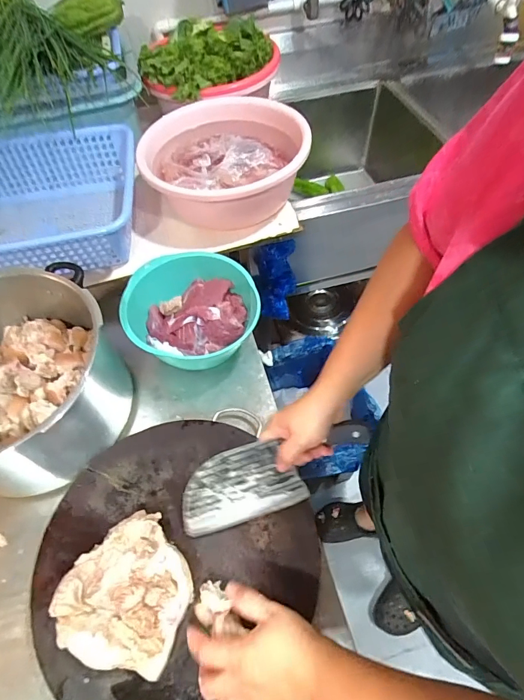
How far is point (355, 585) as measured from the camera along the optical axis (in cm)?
109.8

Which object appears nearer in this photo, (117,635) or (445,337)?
(445,337)

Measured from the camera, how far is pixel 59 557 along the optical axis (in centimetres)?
47.9

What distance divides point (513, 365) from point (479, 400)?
0.025 meters

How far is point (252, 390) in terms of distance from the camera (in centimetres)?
63.9

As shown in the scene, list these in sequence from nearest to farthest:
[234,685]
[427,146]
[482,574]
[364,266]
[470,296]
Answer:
[482,574]
[470,296]
[234,685]
[364,266]
[427,146]

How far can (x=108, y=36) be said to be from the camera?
77.9 centimetres

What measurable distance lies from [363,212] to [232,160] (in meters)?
0.304

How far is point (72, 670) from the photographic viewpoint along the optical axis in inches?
16.45

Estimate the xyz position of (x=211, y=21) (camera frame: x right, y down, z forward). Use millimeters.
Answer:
(-116, -762, 895)

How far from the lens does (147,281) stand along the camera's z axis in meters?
0.675

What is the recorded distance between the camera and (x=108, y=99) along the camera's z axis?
74.1cm

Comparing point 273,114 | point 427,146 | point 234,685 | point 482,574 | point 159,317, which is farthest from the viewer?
point 427,146

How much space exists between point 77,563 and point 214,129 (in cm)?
78.9

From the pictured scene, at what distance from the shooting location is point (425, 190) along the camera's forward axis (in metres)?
0.375

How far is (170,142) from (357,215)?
41.8 centimetres

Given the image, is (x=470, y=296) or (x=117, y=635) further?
(x=117, y=635)

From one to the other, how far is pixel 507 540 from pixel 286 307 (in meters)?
0.847

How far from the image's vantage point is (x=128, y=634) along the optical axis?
16.54 inches

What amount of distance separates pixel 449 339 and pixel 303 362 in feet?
2.694

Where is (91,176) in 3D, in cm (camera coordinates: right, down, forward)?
(-36.1, -36.7, 81.6)

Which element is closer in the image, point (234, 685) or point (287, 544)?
point (234, 685)

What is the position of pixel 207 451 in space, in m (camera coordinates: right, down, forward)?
(-0.077, 0.145, 0.549)
